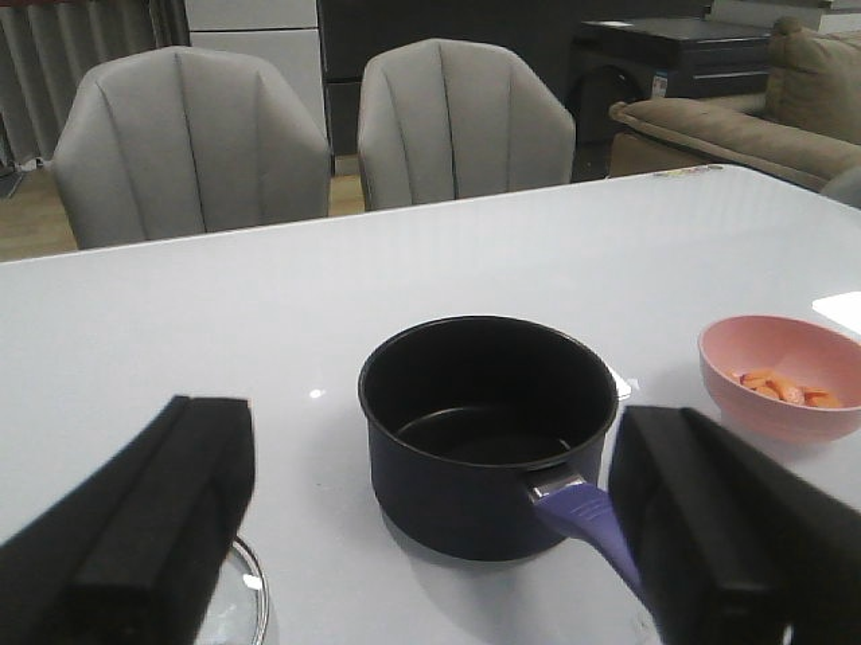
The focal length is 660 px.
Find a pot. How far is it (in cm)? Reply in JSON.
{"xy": [491, 410], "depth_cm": 52.9}
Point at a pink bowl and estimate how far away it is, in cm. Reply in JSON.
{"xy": [811, 355], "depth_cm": 55.6}
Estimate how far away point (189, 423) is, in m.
0.098
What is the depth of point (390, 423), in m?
0.499
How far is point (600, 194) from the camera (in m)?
1.020
